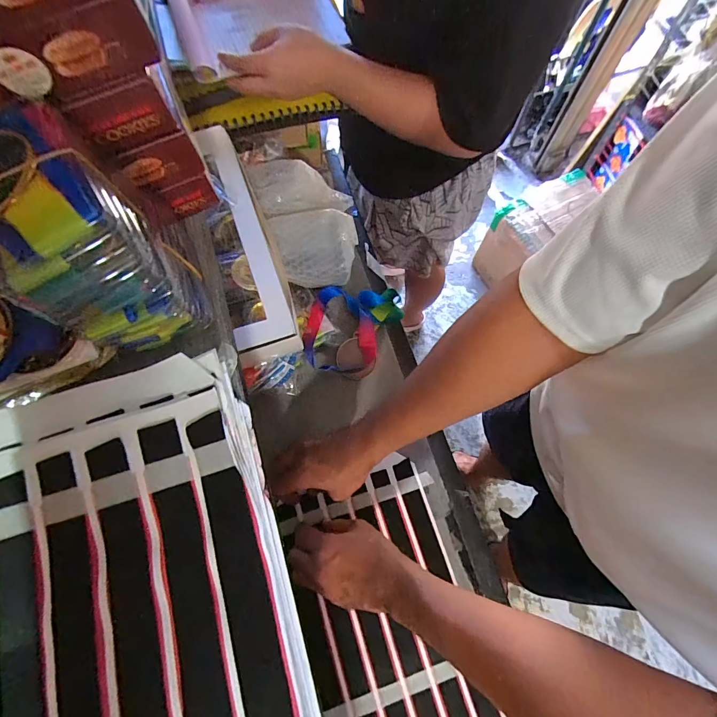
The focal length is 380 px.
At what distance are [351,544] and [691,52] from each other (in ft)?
4.898

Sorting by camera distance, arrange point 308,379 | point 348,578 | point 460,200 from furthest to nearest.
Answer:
point 460,200 > point 308,379 > point 348,578

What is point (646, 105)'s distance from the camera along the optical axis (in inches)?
42.47

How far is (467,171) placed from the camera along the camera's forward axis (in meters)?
0.696

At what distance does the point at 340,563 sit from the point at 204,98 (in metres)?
0.627

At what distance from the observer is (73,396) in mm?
274

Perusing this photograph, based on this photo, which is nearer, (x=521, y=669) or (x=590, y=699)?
(x=590, y=699)

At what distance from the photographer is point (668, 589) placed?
25.8 cm

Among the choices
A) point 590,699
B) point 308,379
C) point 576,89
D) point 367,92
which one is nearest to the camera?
point 590,699

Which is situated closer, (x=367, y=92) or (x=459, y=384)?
(x=459, y=384)

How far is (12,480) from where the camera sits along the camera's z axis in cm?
25.3

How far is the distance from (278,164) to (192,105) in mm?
140

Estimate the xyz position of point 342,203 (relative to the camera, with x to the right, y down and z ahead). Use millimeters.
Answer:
(-26, -252, 619)

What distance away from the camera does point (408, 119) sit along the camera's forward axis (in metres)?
0.508

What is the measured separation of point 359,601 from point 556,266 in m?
0.388

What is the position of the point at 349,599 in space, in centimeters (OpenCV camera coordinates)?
(-1.0, 26.5, 41.8)

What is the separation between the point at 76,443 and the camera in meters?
0.254

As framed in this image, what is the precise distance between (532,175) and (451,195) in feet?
3.944

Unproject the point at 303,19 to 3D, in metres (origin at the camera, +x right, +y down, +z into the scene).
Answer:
(-0.076, -0.464, 0.520)

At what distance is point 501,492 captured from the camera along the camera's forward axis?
4.238 ft

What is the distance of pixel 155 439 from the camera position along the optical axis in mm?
257

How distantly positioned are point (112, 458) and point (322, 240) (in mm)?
398

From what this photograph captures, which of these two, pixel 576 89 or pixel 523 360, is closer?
pixel 523 360
